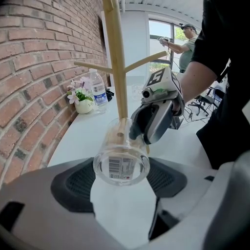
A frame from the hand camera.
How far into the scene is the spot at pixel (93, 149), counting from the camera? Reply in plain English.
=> The camera is 24.2 centimetres from the spot at pixel (93, 149).
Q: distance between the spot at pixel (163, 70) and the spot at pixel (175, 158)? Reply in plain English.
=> I get 25.9 centimetres.
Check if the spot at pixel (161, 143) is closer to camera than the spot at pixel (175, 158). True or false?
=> False.
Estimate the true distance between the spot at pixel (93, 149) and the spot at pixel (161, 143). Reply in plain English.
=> Straight line: 24.3 centimetres.
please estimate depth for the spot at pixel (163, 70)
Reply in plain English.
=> That's 15.4 centimetres.
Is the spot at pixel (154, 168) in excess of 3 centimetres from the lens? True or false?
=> True.
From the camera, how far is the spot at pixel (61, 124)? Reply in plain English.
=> Close to 29.2 centimetres.
